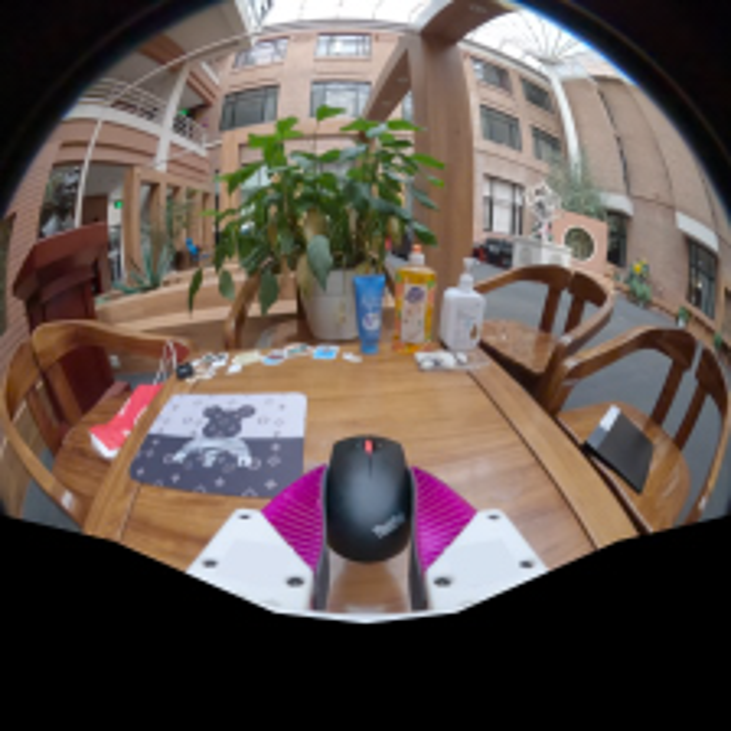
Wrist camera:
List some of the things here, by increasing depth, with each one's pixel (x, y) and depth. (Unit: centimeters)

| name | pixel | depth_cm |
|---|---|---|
| gray mouse pad | [233, 445] | 33.7 |
| orange bottle | [416, 285] | 53.2 |
| blue tube | [367, 288] | 53.9 |
| white pump bottle | [461, 308] | 56.7 |
| small sticker | [275, 357] | 57.7 |
| small sticker | [295, 350] | 60.4 |
| wooden chair | [533, 357] | 98.2 |

